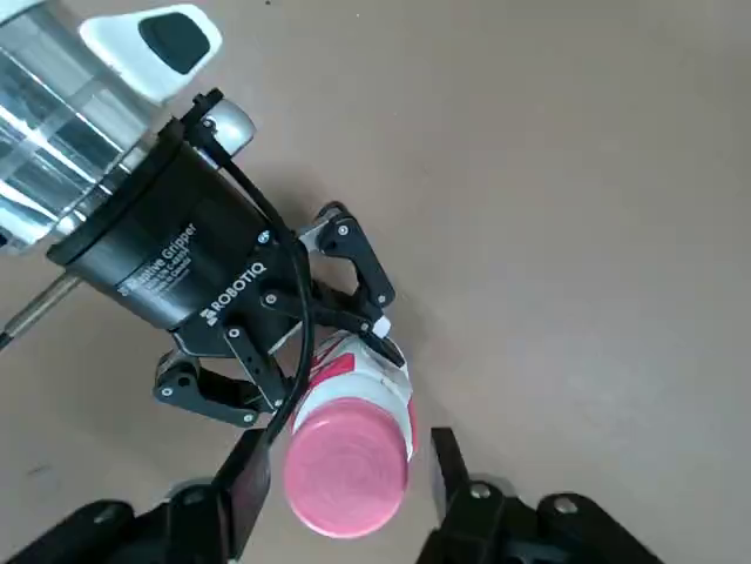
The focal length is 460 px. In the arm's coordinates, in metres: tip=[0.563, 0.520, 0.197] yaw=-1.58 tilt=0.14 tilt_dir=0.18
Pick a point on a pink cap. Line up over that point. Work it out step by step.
Pink cap: at (345, 467)
Where the gripper would land: (352, 443)
Offset right in the picture ≈ -0.001 m
Offset up in the picture ≈ -0.005 m
Picture right, in the arm's axes = (cos(yaw), sin(yaw)) = (cos(-1.58), sin(-1.58)) = (-0.009, -1.000)
Picture up, in the arm's axes = (-sin(yaw), cos(yaw)) = (1.000, -0.009)
Move = offset right · picture right + offset up · picture up = -0.001 · (-0.009, -1.000) + (-0.005) · (1.000, -0.009) = (-0.005, 0.001) m
Goal = tip + move = (0.563, 0.520) + (-0.005, 0.001) = (0.558, 0.521) m
Length of the move = √((-0.005)² + 0.001²) = 0.005 m
Lined up already (within 0.02 m)? 0.005 < 0.02, so yes
